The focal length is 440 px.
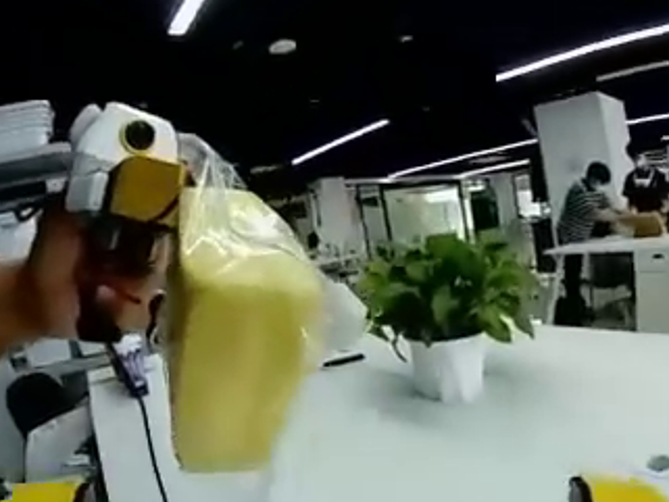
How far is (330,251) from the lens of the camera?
6.031 m

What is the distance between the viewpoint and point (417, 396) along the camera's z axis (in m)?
0.852

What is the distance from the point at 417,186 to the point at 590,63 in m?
2.812

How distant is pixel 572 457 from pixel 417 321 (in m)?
0.374

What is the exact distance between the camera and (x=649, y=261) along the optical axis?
2.508 metres

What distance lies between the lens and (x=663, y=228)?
301.7cm

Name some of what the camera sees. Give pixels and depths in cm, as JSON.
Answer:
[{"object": "white table", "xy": [497, 488], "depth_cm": 48.0}, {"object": "bagged yellow block", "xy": [236, 346], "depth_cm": 11.2}]

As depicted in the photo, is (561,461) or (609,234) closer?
(561,461)

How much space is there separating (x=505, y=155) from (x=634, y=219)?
282.6cm

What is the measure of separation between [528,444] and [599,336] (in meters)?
0.559

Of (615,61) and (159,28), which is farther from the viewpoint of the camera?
(615,61)

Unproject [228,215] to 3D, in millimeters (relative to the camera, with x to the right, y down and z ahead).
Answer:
(-33, -11, 135)

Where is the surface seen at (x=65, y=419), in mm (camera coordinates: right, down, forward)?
(-876, 527, 1154)

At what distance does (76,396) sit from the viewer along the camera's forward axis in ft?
4.307

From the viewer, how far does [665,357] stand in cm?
72.8

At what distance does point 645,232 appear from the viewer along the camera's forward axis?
3.110 metres

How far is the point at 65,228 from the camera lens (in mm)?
249

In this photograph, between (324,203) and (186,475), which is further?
(324,203)
